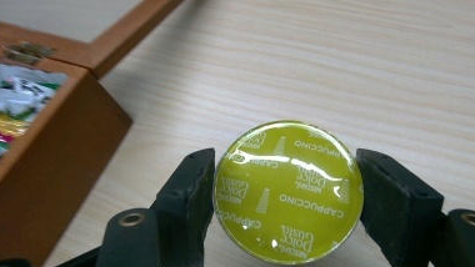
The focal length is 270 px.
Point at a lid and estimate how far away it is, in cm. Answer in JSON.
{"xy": [289, 196], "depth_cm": 8.2}
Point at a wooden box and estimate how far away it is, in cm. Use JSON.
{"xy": [50, 166], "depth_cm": 13.3}
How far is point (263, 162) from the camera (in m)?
0.09
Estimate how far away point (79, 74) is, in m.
0.14
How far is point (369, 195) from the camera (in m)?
0.08
